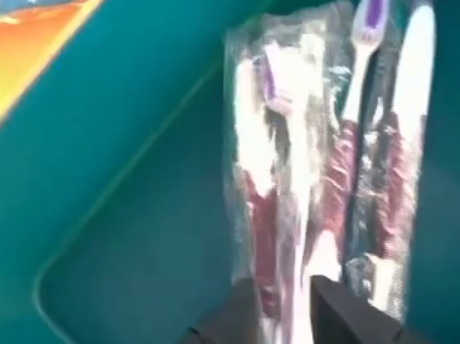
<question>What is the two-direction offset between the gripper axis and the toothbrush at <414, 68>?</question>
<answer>5.1cm right, 5.6cm up.</answer>
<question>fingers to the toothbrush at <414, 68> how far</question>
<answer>Around 10.1cm.</answer>
